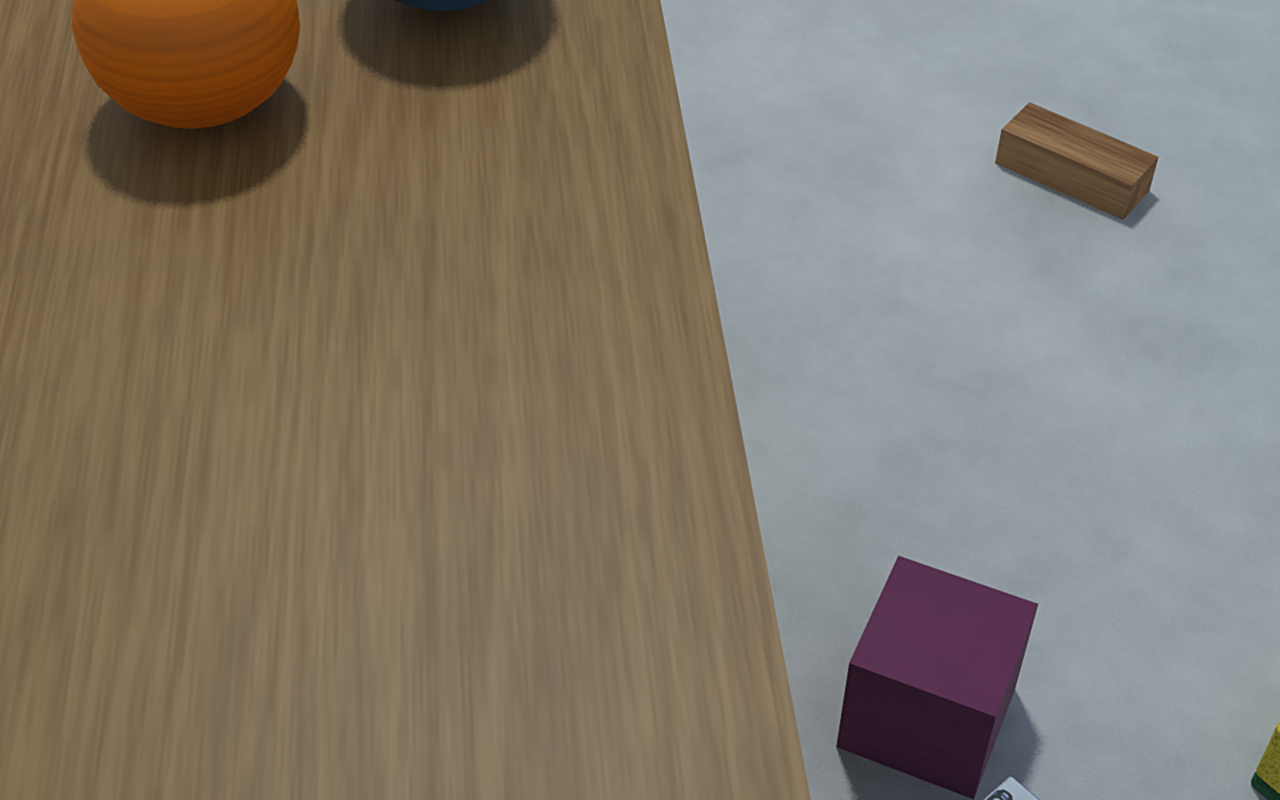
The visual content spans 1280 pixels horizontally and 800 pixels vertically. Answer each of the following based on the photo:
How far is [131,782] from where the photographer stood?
357mm

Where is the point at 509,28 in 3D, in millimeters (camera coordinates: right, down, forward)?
(-40, -113, 541)

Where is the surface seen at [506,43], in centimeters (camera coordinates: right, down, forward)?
(-4.0, -10.8, 53.5)

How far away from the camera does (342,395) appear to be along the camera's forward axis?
0.43 metres

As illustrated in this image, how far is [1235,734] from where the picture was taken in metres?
0.61

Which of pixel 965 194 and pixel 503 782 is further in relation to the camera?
pixel 965 194

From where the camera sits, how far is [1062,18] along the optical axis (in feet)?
2.97

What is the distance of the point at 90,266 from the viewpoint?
1.524 ft

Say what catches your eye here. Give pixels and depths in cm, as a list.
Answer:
- block (1076, 160): 79.4 cm

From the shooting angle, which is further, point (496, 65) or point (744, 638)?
point (496, 65)

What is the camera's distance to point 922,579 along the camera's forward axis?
592mm

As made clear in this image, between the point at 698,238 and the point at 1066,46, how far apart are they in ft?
1.57

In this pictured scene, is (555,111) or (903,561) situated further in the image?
(903,561)

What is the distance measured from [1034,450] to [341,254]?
0.33 m

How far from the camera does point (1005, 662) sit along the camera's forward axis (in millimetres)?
569

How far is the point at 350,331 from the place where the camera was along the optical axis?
0.45 metres

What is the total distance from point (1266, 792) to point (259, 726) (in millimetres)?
367

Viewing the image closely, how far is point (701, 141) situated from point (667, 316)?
395 mm
